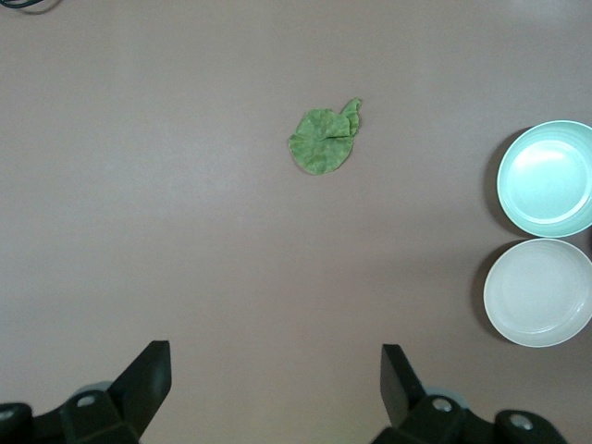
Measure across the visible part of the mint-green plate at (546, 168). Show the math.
Physical span: about 19.3 cm
Edges: (544, 123), (544, 236)
Span in pixels = 236 - 123 = 113 px
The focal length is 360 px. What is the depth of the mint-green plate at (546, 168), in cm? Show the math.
Distance = focal length * physical span / span in pixels = 360 * 19.3 / 113 = 61.5 cm
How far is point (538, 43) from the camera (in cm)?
60.7
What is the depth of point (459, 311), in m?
0.662
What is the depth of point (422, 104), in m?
0.626
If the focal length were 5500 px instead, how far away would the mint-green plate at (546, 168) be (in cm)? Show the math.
Distance = focal length * physical span / span in pixels = 5500 * 19.3 / 113 = 939.4 cm
